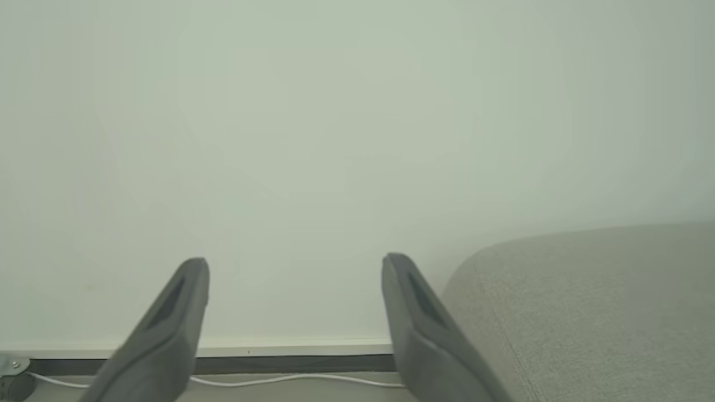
I'd like the distance from the camera to point (163, 373).
Answer: About 0.075 meters
Compute the depth of point (50, 164) in camera coordinates.
Answer: About 0.603 meters
In the actual world, point (50, 164) is how far from point (115, 136)?
Answer: About 0.124 meters
